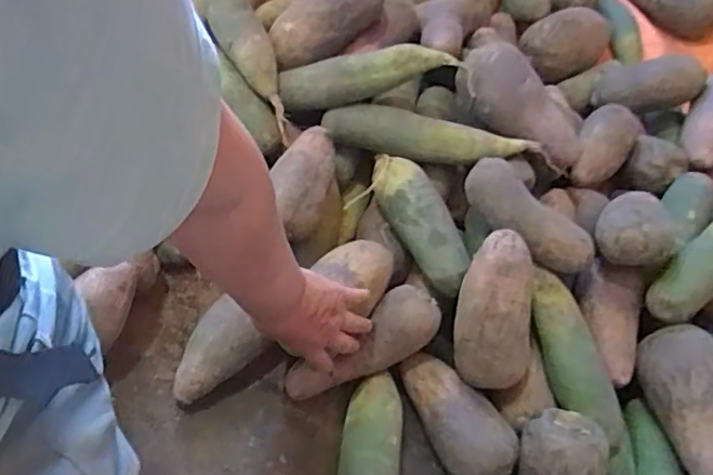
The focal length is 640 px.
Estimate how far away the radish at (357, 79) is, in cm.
73.9
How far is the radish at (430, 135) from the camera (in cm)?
74.5
